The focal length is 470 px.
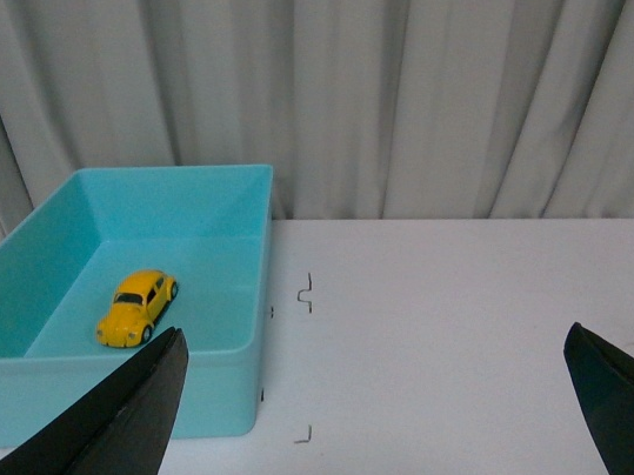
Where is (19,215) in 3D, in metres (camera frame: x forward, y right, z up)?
(0.597, -0.377, 0.028)

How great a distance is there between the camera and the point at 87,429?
70mm

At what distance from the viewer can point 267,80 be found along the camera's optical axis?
1.799 ft

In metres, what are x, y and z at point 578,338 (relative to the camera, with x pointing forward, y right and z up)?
(0.097, 0.055, -0.021)

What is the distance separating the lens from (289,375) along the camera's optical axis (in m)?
0.43

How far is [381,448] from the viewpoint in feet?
1.20

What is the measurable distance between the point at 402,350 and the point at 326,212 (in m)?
0.24

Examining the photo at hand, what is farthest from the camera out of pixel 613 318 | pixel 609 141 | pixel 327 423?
pixel 609 141

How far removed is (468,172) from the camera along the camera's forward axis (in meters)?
0.61

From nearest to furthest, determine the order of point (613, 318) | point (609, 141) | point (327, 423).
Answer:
point (327, 423), point (613, 318), point (609, 141)

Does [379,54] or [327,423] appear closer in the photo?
[327,423]

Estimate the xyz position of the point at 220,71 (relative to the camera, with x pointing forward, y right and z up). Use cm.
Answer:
(53.0, -10.9, 18.8)

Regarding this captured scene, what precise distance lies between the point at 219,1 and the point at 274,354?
36.6 centimetres

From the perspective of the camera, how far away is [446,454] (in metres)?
0.36

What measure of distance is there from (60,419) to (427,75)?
537mm

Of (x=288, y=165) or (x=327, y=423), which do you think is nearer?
(x=327, y=423)

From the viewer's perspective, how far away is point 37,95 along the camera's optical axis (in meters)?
0.53

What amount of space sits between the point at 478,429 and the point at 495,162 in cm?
36.7

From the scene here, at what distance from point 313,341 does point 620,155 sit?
0.47 m

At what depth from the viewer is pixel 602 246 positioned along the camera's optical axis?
628 millimetres

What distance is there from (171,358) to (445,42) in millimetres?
519

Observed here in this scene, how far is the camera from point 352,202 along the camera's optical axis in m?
0.63

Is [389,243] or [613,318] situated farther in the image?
[389,243]
